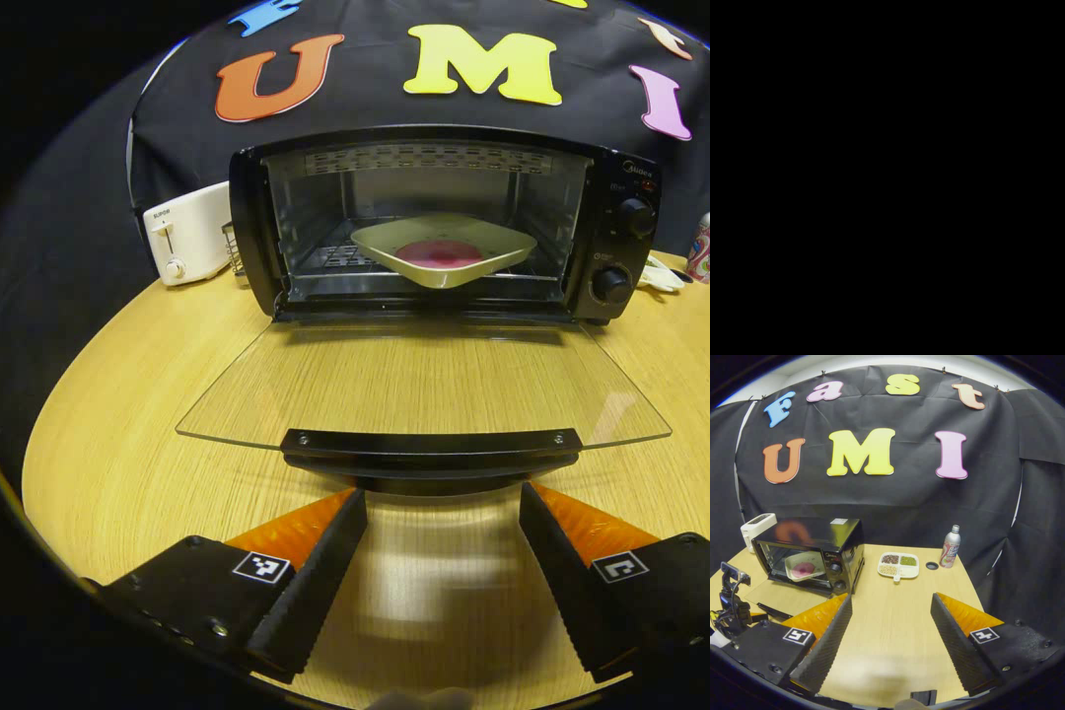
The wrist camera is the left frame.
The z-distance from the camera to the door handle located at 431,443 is 12.4cm.
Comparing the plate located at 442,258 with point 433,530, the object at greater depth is the plate located at 442,258.
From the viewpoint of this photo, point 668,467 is 10.6cm away.
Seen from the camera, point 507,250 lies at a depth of 22.4cm.
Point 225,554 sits 7.7cm from the camera.
